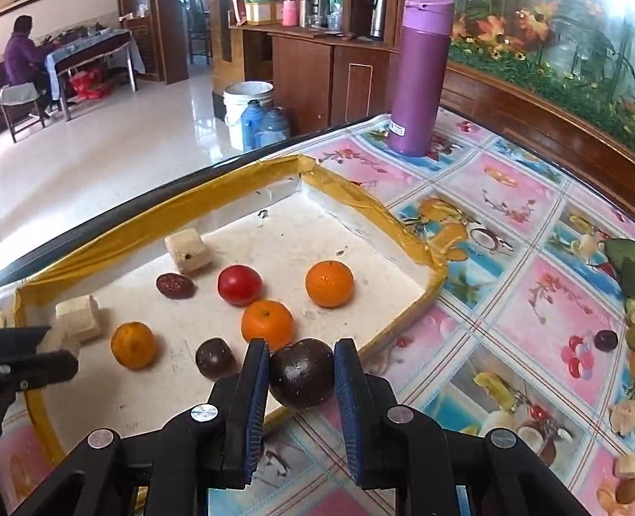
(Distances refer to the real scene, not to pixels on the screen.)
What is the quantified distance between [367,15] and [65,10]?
4120mm

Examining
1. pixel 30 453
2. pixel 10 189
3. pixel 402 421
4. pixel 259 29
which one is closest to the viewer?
pixel 402 421

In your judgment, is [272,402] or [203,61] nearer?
[272,402]

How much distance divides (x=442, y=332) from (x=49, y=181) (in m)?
2.497

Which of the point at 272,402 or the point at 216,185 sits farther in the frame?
the point at 216,185

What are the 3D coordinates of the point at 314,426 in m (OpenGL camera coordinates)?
(-0.001, -0.103, -0.194)

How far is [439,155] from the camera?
0.455 metres

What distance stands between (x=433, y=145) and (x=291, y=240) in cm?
30.3

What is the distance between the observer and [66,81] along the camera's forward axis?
2.741 metres

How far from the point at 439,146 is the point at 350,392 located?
47.0 cm

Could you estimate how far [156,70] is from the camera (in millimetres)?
3104

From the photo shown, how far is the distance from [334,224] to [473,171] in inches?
9.70

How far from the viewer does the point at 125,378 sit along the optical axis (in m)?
0.200

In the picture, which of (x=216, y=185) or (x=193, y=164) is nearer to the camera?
(x=216, y=185)

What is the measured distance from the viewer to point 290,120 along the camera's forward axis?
167.2cm

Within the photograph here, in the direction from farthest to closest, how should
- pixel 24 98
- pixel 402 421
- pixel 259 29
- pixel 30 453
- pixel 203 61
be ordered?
1. pixel 203 61
2. pixel 24 98
3. pixel 259 29
4. pixel 30 453
5. pixel 402 421

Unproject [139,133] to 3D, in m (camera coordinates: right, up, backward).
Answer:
(-1.316, 0.937, -2.205)

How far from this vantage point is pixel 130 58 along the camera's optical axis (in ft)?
9.305

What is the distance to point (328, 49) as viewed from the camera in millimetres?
1255

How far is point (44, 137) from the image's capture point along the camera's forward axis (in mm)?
2293

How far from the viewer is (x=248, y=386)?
9.0 centimetres

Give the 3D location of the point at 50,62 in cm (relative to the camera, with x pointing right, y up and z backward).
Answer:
(-241.3, 182.2, -204.4)

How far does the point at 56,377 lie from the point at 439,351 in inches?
9.80
